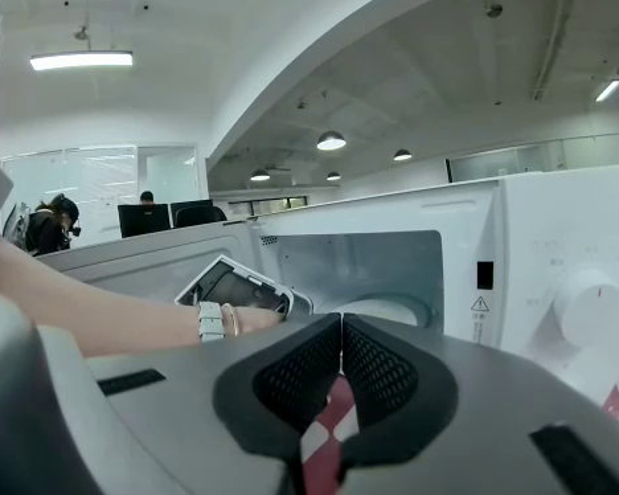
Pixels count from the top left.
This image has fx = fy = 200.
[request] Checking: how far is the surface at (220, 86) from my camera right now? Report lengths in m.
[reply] about 2.36 m
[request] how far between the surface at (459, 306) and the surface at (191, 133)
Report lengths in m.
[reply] about 3.84 m
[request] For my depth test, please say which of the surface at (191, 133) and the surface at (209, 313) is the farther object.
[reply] the surface at (191, 133)
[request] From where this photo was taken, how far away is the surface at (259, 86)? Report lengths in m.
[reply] about 1.52 m
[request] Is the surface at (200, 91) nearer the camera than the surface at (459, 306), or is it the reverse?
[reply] the surface at (459, 306)
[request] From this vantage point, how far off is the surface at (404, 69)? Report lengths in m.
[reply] about 2.50 m
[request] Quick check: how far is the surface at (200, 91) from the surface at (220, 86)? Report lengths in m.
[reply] about 0.64 m
